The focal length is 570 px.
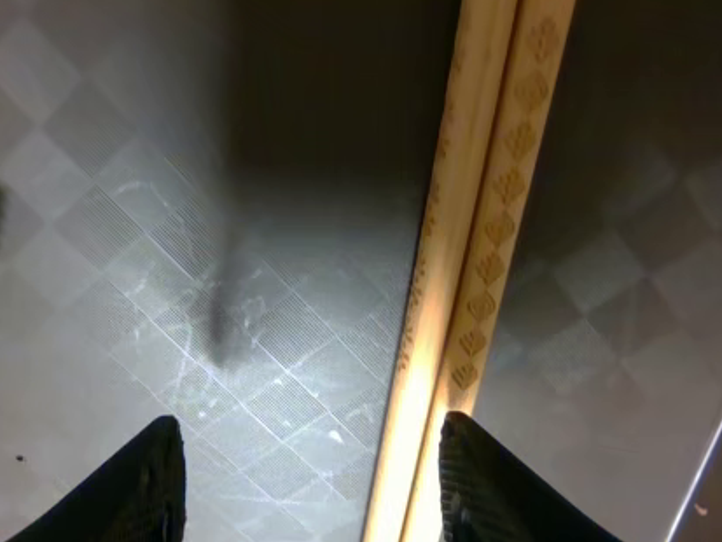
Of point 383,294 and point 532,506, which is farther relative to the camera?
point 383,294

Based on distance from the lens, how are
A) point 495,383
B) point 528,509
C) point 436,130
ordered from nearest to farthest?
point 528,509
point 436,130
point 495,383

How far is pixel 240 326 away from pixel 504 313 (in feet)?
0.164

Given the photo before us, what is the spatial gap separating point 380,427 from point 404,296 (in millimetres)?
31

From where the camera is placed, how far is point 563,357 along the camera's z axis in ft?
0.373

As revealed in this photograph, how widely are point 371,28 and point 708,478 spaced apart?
114 mm

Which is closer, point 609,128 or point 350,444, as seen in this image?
point 609,128

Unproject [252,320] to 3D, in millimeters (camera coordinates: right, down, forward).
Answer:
(-21, 10, 108)

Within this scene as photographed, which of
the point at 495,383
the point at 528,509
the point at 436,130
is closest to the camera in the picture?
the point at 528,509

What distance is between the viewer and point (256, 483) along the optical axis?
4.92 inches

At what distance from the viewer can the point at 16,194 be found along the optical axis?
96 mm

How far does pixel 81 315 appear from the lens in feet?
0.349

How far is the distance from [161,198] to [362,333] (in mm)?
45

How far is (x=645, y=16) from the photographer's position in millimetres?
89

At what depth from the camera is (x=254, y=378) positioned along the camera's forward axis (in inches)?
4.48

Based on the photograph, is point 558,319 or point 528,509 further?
point 558,319

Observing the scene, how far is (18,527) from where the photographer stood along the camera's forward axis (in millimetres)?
129

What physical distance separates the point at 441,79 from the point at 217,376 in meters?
0.070

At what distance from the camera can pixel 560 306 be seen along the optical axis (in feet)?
0.358

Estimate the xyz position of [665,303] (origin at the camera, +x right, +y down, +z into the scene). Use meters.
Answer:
(0.055, 0.006, 0.110)

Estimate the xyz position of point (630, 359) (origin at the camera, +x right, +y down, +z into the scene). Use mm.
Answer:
(51, 17, 114)

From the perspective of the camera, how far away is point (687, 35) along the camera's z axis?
91 millimetres

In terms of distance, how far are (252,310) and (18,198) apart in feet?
0.156
